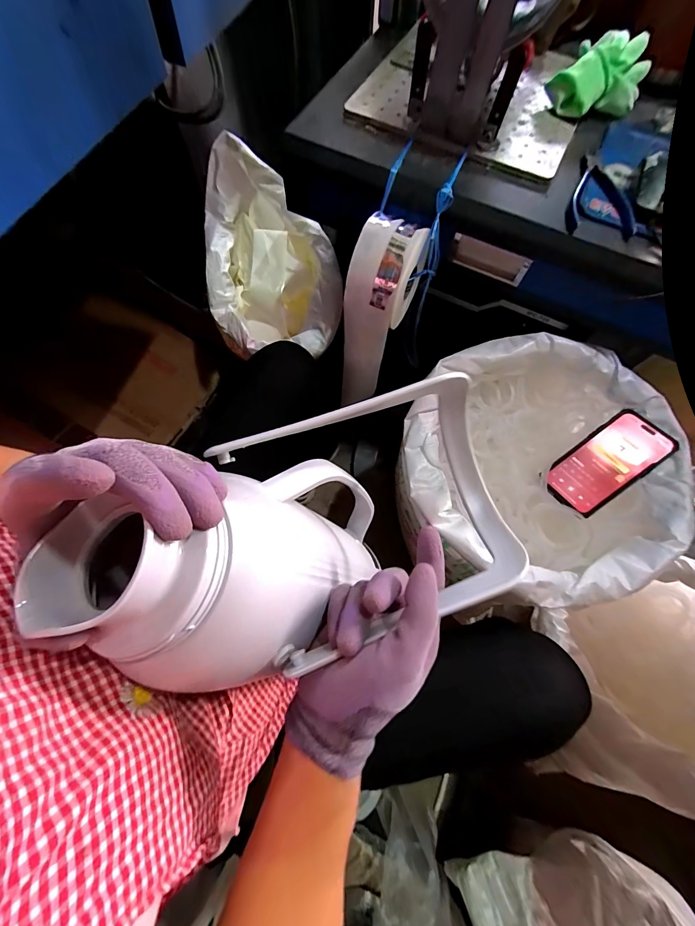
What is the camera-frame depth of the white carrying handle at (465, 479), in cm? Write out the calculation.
Opposite edges: (221, 462), (464, 373)
Actual span across the line of sight ~ 18.3 cm
Apparent span = sqrt((464 - 221)**2 + (462 - 373)**2) = 259 px
Focal length ~ 340 px
Distance from the camera = focal length * actual span / apparent span = 340 * 18.3 / 259 = 24.0 cm
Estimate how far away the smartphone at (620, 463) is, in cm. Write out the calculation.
Opposite edges: (557, 500), (654, 425)
Actual span across the line of sight ~ 17.2 cm
Apparent span = sqrt((654 - 557)**2 + (500 - 425)**2) = 123 px
Distance from the camera = focal length * actual span / apparent span = 340 * 17.2 / 123 = 47.5 cm
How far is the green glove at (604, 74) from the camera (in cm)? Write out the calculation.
Opposite edges: (551, 78), (645, 78)
Actual span across the line of sight ~ 12.6 cm
Apparent span = 645 - 551 = 94 px
Distance from the camera = focal length * actual span / apparent span = 340 * 12.6 / 94 = 45.6 cm
